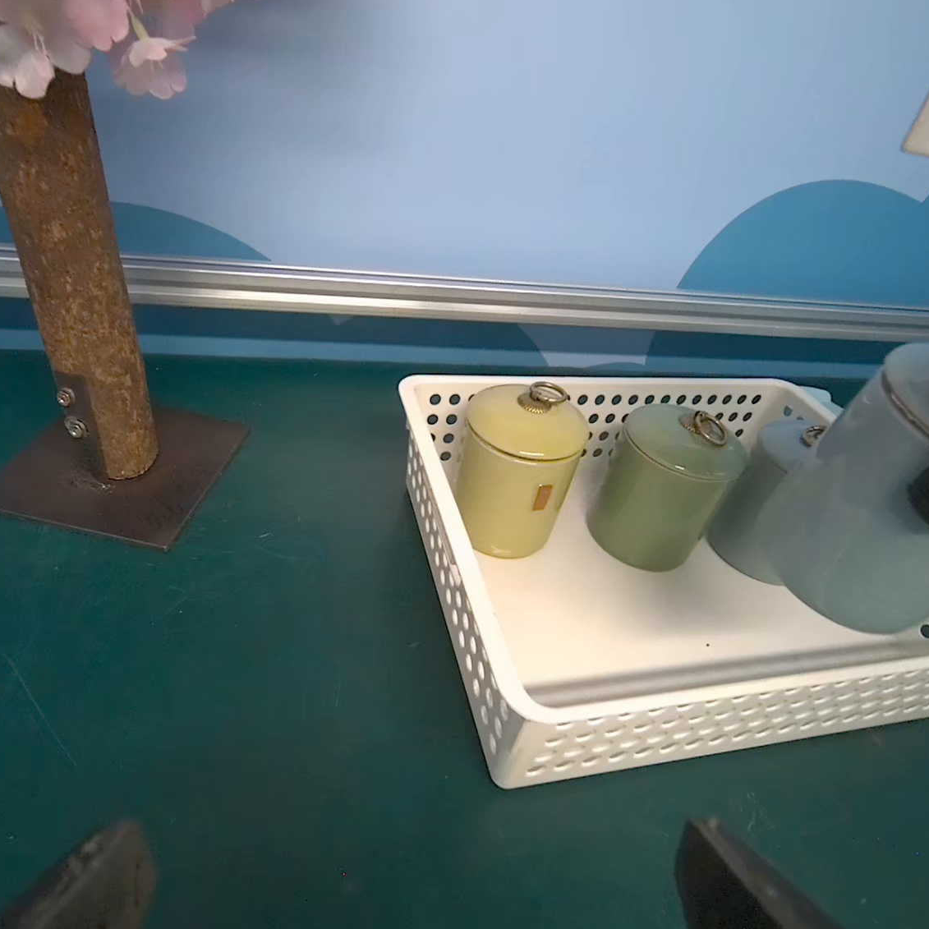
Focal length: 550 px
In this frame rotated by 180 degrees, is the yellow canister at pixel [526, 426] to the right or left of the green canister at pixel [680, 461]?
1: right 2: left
1
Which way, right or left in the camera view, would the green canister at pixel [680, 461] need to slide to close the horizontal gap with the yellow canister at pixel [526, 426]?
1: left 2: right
1
